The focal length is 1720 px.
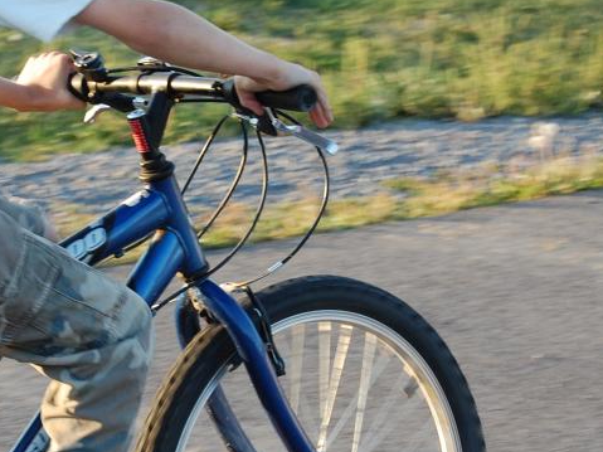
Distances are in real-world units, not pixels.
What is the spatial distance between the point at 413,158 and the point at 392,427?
354 cm

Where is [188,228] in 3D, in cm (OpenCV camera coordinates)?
(-22, 0, 334)

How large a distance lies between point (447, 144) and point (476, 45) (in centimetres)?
153

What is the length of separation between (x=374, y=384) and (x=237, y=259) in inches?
95.8

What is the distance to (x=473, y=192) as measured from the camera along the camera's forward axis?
6.76m

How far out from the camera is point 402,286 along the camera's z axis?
5743 millimetres

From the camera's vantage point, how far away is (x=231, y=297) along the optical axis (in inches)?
131

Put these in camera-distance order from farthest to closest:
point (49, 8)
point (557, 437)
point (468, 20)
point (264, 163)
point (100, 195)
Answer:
point (468, 20) → point (100, 195) → point (557, 437) → point (264, 163) → point (49, 8)

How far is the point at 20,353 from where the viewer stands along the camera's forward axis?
3041mm

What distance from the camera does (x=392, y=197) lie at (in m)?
6.71

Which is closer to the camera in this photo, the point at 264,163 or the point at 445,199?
the point at 264,163

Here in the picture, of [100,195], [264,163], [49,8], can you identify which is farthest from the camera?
[100,195]

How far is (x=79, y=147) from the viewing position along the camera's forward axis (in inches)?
282

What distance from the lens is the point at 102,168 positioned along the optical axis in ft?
22.6

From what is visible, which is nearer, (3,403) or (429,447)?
(429,447)

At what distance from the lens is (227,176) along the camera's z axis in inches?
271

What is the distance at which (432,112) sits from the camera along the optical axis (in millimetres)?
7796

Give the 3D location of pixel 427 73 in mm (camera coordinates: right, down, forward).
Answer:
(596, -724, 8260)

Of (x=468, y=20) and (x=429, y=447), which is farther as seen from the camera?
(x=468, y=20)

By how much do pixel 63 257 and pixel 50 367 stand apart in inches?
7.9

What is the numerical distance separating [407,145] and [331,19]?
206cm

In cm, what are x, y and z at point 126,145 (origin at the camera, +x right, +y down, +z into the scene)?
(-74, -34, 724)

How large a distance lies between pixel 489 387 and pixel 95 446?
214 cm
